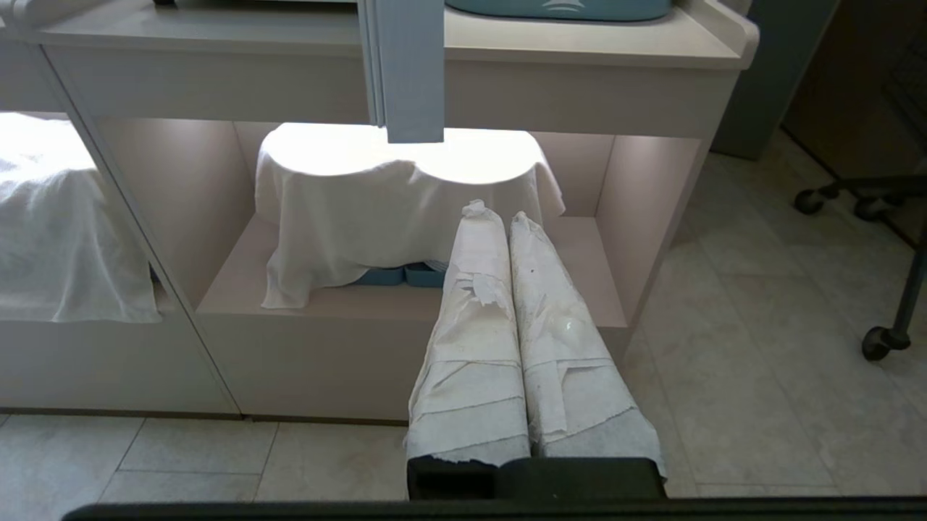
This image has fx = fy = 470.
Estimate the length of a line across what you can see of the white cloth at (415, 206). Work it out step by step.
True size ≈ 58.4 cm
Endpoints: (262, 218), (561, 196)
Size in pixels = √((561 - 262)² + (218 - 196)²) = 300 px
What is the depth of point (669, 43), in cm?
57.5
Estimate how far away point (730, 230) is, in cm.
171.8
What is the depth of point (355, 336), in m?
0.92
